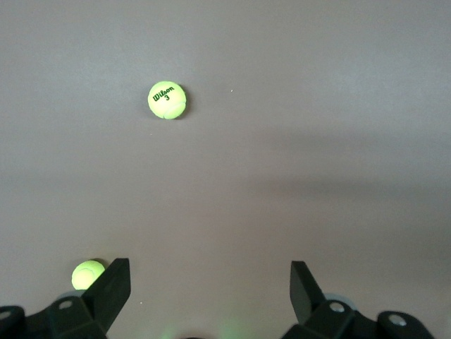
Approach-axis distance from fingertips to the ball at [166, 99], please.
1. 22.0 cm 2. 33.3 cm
2
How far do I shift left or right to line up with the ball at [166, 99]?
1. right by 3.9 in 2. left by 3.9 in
2
